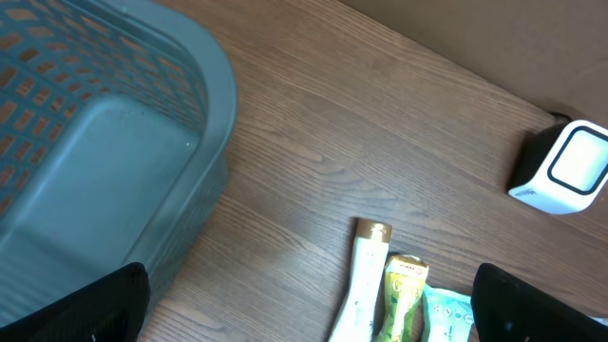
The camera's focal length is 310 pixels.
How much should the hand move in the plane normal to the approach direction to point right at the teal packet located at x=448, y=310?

right 20.4 centimeters; down 29.4 centimeters

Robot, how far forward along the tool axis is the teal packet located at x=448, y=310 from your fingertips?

23.3 centimeters

